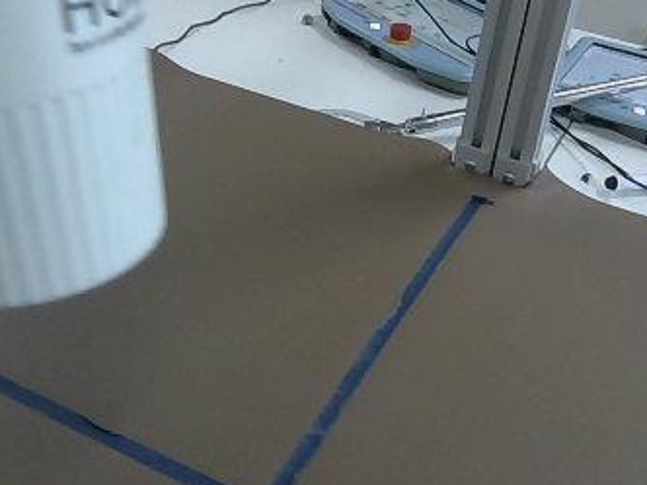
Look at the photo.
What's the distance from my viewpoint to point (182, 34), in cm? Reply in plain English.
In camera coordinates, point (182, 34) has a depth of 118.1 centimetres.
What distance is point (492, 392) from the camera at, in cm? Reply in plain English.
The depth of point (492, 392) is 53.0 centimetres.
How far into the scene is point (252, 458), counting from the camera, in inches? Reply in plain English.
The camera is separated from point (252, 458) by 18.6 inches.
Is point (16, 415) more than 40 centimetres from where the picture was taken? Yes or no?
yes
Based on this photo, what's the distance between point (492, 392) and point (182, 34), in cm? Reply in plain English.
Straight-line distance, point (492, 392) to point (182, 34): 79.8 centimetres.
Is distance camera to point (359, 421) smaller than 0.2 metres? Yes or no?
no
